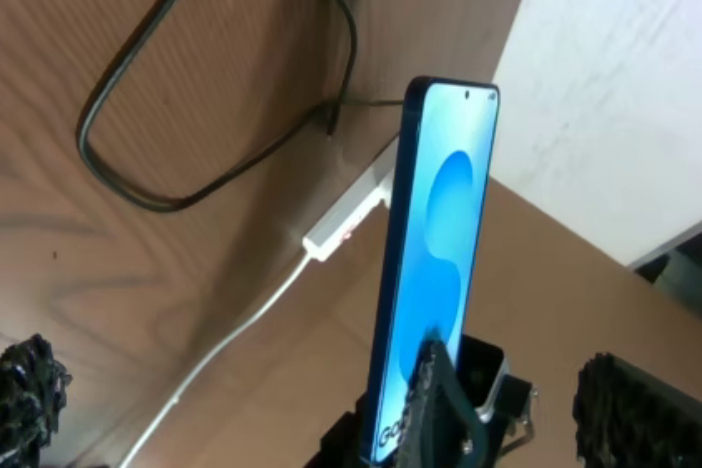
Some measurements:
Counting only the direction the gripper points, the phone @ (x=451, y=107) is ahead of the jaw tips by 5.0in.
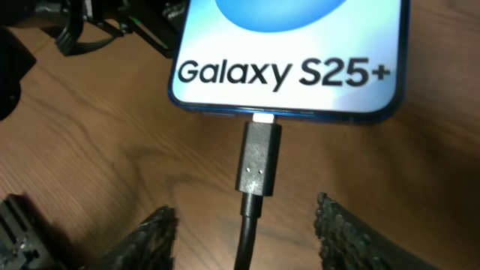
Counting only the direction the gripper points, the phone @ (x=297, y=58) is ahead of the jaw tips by 0.3in.
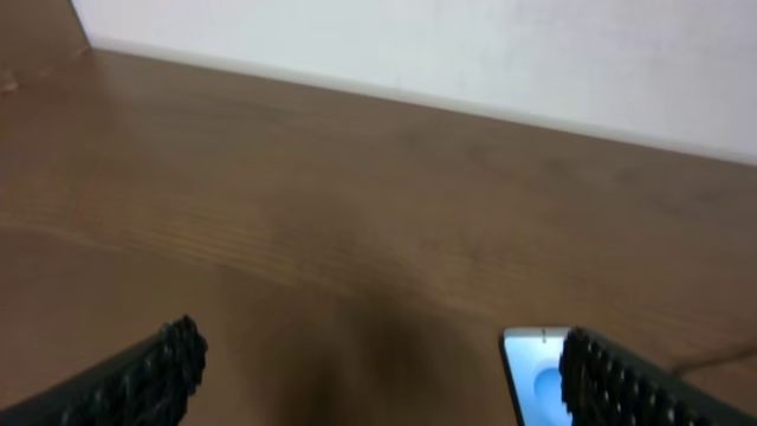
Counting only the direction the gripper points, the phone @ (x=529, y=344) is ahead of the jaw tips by 6.5in.
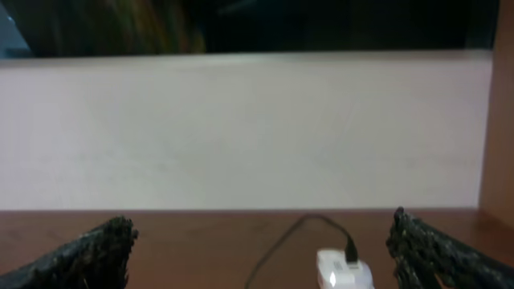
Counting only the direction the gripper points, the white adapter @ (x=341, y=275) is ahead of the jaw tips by 6.7in.
